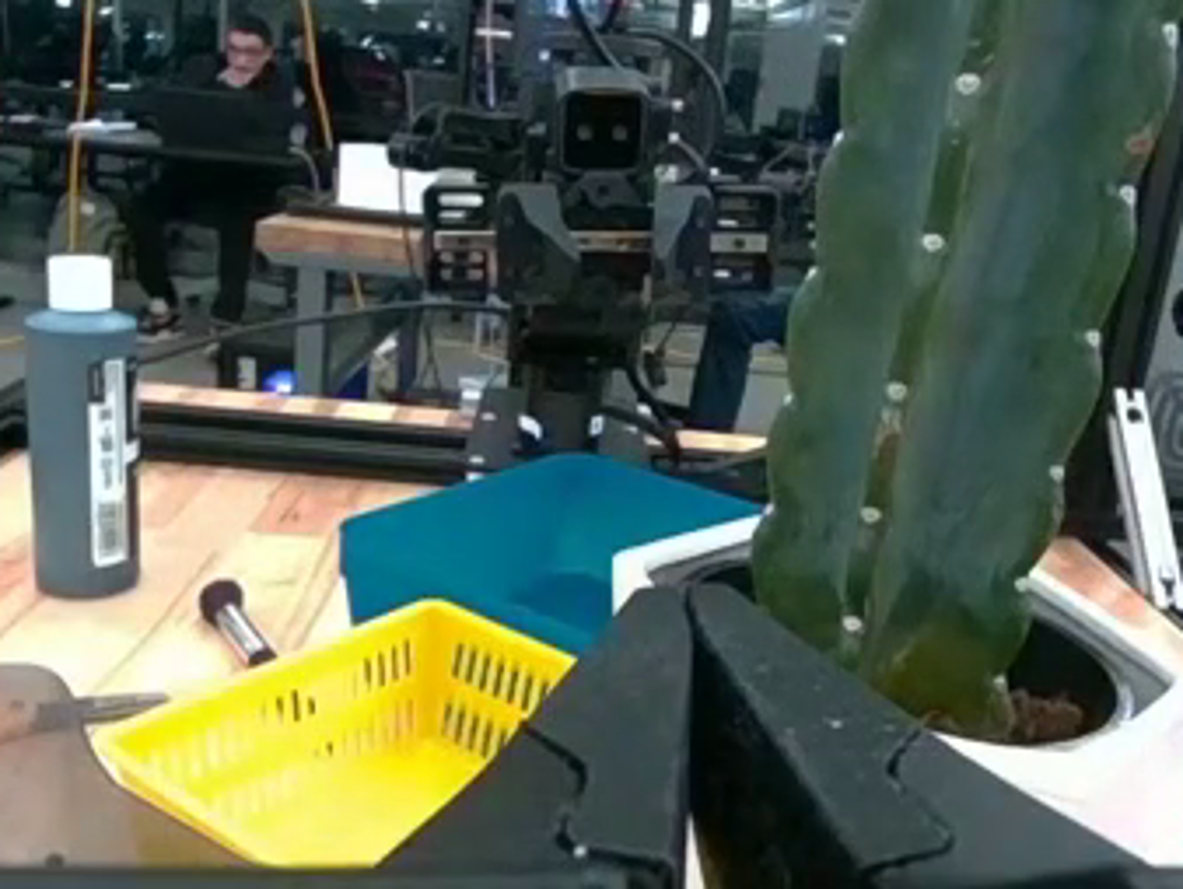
Operator: Between the yellow basket at pixel <309, 761> and the grey white-capped bottle at pixel <82, 376>, which is further from where the shot was taken?
Robot: grey white-capped bottle
Operator: Quick question, how long is the grey white-capped bottle at pixel <82, 376>, in cm?
Robot: 16.4
